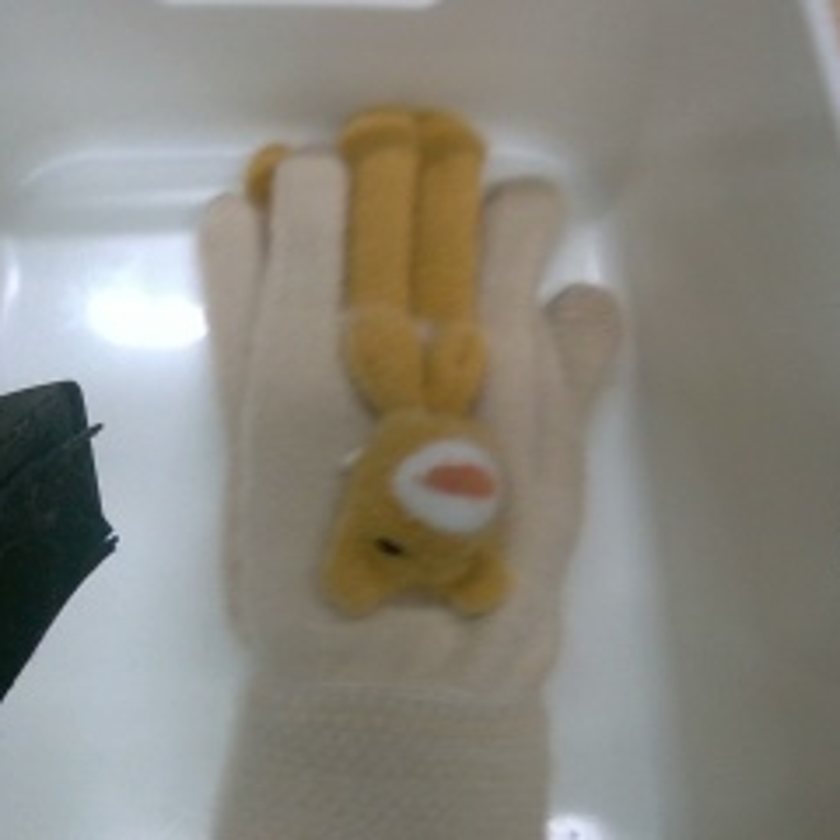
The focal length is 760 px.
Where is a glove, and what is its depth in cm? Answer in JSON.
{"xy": [379, 323], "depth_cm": 17.7}
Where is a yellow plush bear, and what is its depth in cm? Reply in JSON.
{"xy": [418, 533], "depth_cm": 14.8}
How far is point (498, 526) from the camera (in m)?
0.16
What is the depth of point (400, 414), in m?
0.17
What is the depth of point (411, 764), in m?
0.15
